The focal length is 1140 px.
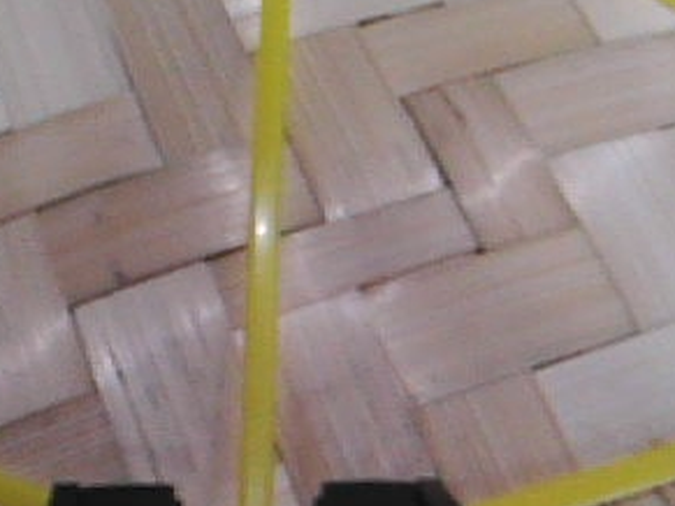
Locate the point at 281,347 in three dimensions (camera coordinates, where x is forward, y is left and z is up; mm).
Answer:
(141, 7, -12)

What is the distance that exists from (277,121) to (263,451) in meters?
0.04

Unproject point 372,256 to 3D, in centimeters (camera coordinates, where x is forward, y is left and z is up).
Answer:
(14.7, -0.4, 0.0)

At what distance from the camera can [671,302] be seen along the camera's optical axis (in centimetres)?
15.1

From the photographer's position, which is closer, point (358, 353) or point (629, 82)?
point (358, 353)

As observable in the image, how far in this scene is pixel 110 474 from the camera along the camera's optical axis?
134 mm

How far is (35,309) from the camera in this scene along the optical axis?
5.61 inches

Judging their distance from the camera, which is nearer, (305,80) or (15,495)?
(15,495)

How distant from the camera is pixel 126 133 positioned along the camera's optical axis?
0.497ft

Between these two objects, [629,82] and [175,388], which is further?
[629,82]

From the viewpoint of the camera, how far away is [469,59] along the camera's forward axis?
0.16m

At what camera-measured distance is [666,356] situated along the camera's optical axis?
0.482ft

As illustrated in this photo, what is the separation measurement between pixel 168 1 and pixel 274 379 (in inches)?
2.27

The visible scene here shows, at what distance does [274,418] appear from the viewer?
137mm

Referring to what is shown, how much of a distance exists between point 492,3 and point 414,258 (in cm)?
4.3

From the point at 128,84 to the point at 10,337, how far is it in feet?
0.13

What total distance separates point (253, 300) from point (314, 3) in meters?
0.05

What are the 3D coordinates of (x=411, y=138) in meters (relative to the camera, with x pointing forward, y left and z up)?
(0.155, -0.010, 0.015)

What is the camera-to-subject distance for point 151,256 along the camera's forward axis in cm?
14.5

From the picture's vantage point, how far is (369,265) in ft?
0.48

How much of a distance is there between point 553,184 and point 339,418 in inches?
1.74
